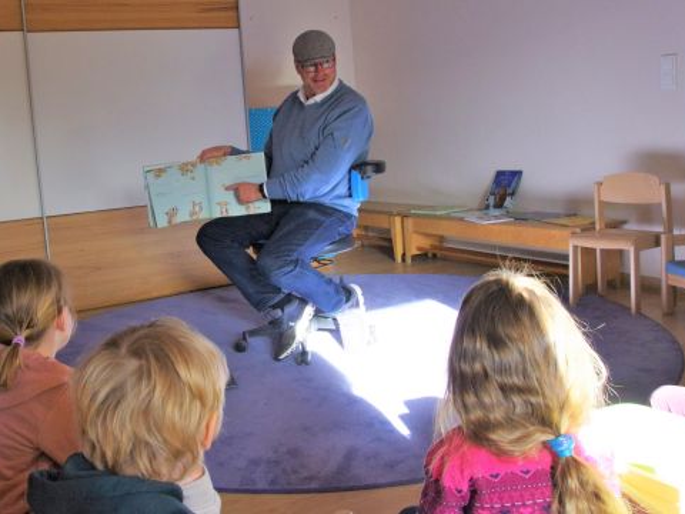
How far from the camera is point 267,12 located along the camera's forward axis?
6366mm

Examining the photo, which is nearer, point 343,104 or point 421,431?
point 421,431

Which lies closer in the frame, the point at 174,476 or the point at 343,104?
the point at 174,476

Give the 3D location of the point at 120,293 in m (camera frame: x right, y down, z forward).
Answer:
(-1.32, 0.22, 5.01)

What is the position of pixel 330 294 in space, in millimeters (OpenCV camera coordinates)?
(-54, 167, 3736)

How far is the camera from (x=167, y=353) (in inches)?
46.9

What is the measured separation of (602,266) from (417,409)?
2.02 m

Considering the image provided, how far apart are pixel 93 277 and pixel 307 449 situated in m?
2.67

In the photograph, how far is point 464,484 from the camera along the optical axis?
4.17 ft

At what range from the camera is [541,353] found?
4.19 feet

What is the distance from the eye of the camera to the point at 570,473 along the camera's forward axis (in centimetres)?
123

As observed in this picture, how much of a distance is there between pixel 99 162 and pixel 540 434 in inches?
158

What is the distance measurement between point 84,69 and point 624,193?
301 centimetres

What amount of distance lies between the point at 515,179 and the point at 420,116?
3.56 ft

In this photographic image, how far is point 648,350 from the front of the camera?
3.46 m

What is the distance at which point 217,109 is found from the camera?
5.09 metres

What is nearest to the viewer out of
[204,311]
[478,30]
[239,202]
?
[239,202]

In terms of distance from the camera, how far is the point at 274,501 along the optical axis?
236cm

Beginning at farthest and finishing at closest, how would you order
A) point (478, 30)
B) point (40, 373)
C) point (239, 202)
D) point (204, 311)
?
point (478, 30) > point (204, 311) > point (239, 202) > point (40, 373)

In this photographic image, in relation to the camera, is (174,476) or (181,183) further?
(181,183)

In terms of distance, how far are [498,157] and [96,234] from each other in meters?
2.60

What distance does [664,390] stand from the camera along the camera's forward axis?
2.22 meters

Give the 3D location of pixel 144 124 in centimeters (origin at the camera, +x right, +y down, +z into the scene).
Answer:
(-115, -77, 490)
